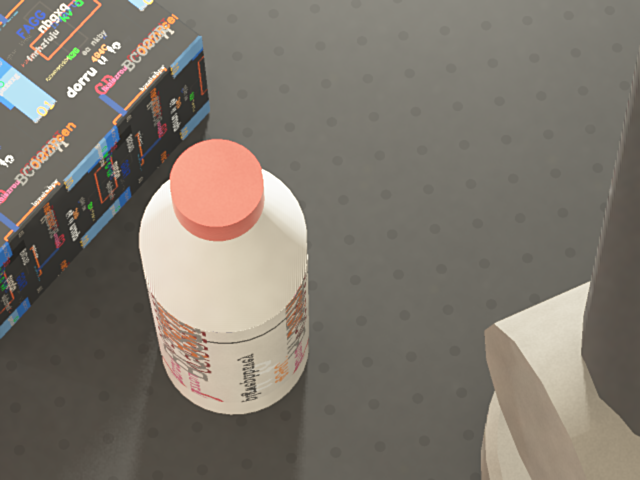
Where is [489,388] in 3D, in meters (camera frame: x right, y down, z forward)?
(0.064, 0.056, 0.894)

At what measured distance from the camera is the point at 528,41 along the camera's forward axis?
0.947 meters

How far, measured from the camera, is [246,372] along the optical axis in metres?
0.846

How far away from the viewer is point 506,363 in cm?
78.6

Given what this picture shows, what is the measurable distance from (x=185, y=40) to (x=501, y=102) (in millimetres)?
139

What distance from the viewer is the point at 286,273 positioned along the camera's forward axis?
0.788 metres

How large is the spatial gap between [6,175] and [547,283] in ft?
0.695

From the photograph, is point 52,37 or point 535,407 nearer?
point 535,407

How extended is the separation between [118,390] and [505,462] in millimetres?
152

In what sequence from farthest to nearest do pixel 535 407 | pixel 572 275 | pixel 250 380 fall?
pixel 572 275 > pixel 250 380 > pixel 535 407

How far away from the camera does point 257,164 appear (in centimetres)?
75.5

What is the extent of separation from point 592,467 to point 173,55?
23.4 cm

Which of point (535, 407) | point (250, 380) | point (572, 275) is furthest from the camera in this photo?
point (572, 275)

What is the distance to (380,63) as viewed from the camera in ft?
3.095

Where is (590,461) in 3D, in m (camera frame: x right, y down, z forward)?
(0.085, 0.069, 0.741)

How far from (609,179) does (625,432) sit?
0.201 meters

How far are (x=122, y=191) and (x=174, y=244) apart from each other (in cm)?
14.0

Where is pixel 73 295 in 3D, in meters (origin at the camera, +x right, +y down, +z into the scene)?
(-0.094, 0.021, 0.908)

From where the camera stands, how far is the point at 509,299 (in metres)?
0.907

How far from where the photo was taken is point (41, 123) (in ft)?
2.820

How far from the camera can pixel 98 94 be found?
2.833ft
